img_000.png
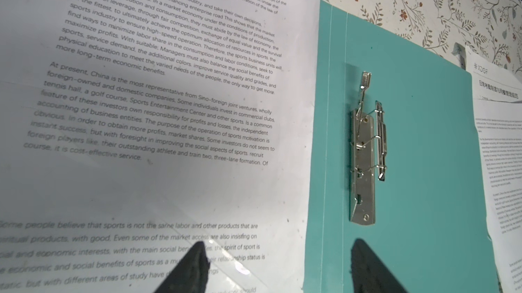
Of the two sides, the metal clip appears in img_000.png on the right.
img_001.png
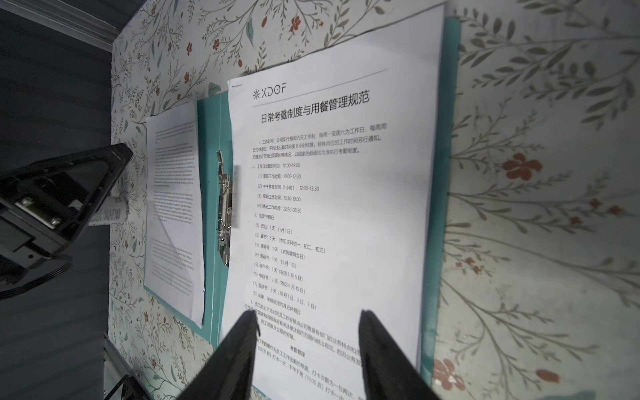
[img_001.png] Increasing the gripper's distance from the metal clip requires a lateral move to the right.
